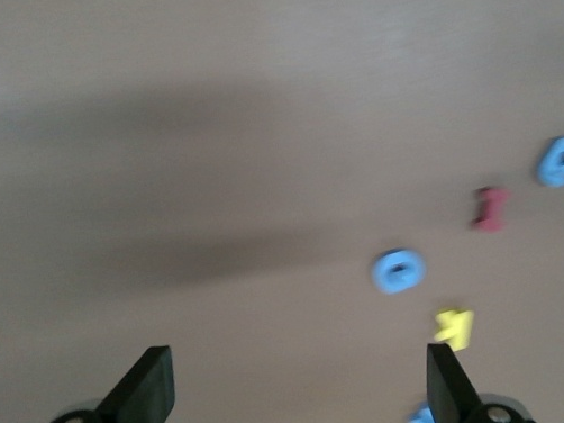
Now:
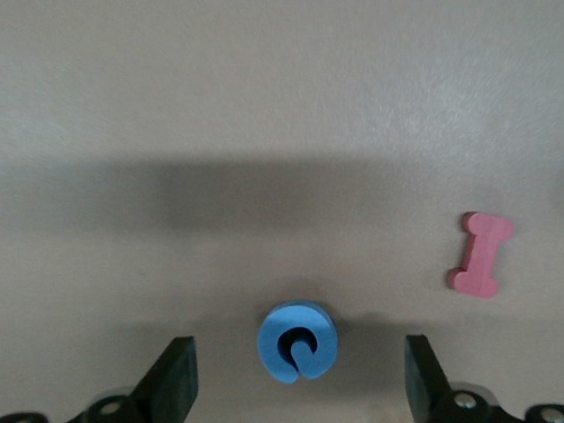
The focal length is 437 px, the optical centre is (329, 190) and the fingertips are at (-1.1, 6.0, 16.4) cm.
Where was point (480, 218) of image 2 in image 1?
[490, 191]
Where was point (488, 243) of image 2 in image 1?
[495, 203]
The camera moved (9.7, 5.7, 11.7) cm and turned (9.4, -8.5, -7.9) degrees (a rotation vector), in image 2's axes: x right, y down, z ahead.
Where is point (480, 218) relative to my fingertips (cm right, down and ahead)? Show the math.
Same point in image 1: (490, 191)
Lens distortion: small
Corrected for the turn = (490, 191) rotated by (-9.4, 8.5, 7.9) degrees = (565, 295)
Parallax in x = 565 − 480 = 85 px
Pixels from centre = 565 − 329 = 236 px
Depth = (focal length × move right − pixels from centre × move ahead) ÷ parallax = (437 × 9.7 − 236 × 11.7) ÷ 85 = (4238.9 − 2761.2) ÷ 85 = 1477.7 ÷ 85 = 17.4 cm
Right of the camera = (x − centre x) × depth ÷ focal length = (480 − 329) × 17.4 ÷ 437 = 6.0 cm
Down from the camera = (y − centre y) × depth ÷ focal length = (218 − 190) × 17.4 ÷ 437 = 1.1 cm
From the fingertips = (right, down, depth) − fingertips = (6.0, 1.1, 17.4) − (-1.1, 6.0, 16.4) = (7.1, -4.9, 1.0) cm
If I closed now, would that point be between the fingertips? no
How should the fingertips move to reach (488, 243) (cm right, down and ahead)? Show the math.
Same point in image 1: (495, 203)
Lens distortion: small
Corrected for the turn = (495, 203) rotated by (-9.4, 8.5, 7.9) degrees = (570, 309)
Parallax in x = 570 − 488 = 82 px
Pixels from centre = 570 − 329 = 241 px
Depth = (focal length × move right − pixels from centre × move ahead) ÷ parallax = (437 × 9.7 − 241 × 11.7) ÷ 82 = (4238.9 − 2819.7) ÷ 82 = 1419.2 ÷ 82 = 17.3 cm
Right of the camera = (x − centre x) × depth ÷ focal length = (488 − 329) × 17.3 ÷ 437 = 6.3 cm
Down from the camera = (y − centre y) × depth ÷ focal length = (243 − 190) × 17.3 ÷ 437 = 2.1 cm
From the fingertips = (right, down, depth) − fingertips = (6.3, 2.1, 17.3) − (-1.1, 6.0, 16.4) = (7.4, -3.9, 0.9) cm
If I closed now, would that point be between the fingertips? no
